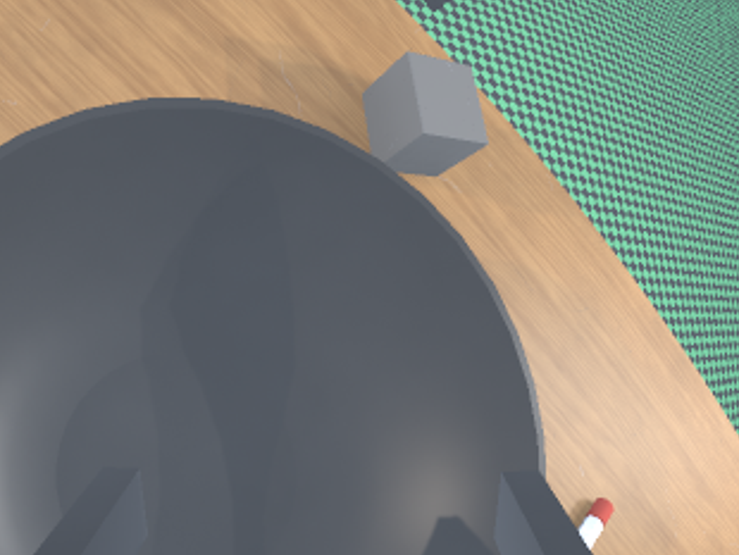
Range to the bowl located at x=241, y=408? Round it.

Around 21 cm.

Estimate how far from the lens the block located at x=425, y=115 is. Round it.

Around 24 cm.

Check whether the distance from the camera to the spot at pixel x=458, y=5 is below 300 cm. (yes/no)

Yes.

Is the distance from the camera to the spot at pixel x=132, y=334 smaller than the distance from the camera to the spot at pixel x=625, y=77? (yes/no)

Yes.

